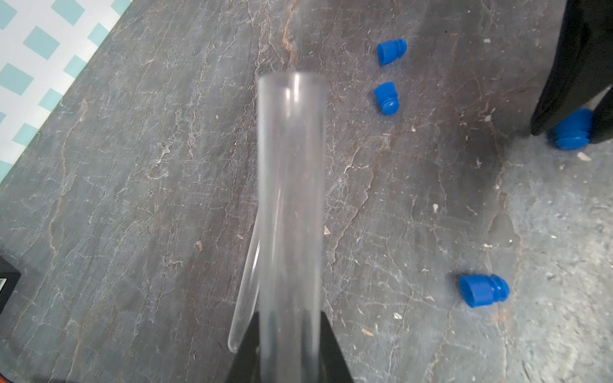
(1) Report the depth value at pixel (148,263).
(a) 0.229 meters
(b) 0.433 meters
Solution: a
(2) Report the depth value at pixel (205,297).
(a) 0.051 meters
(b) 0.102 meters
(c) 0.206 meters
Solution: c
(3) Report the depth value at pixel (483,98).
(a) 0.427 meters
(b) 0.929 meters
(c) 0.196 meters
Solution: c
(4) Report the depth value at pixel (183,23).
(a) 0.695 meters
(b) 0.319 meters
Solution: b
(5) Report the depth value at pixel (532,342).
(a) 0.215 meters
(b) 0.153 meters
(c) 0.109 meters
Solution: b
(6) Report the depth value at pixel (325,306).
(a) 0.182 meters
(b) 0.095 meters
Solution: a
